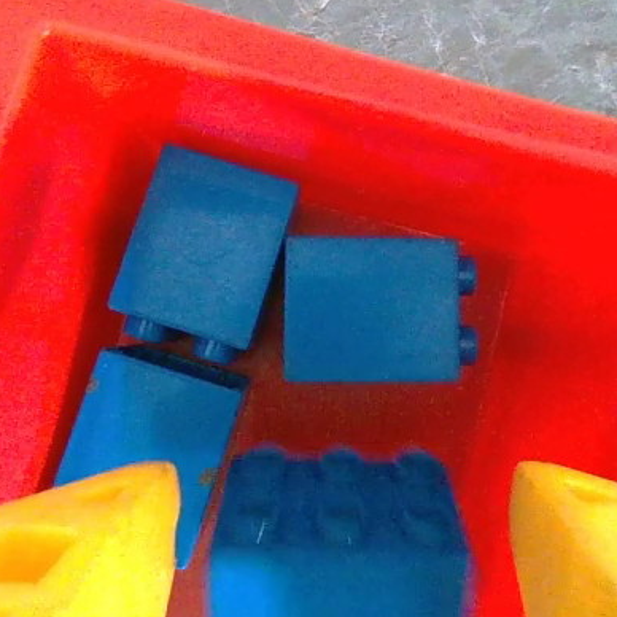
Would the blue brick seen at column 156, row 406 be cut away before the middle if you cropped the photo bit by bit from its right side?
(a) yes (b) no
(b) no
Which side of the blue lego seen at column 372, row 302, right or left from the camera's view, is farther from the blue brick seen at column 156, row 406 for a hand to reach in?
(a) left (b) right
(b) right
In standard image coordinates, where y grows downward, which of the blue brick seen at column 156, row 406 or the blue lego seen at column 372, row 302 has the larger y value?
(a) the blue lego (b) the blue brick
(b) the blue brick
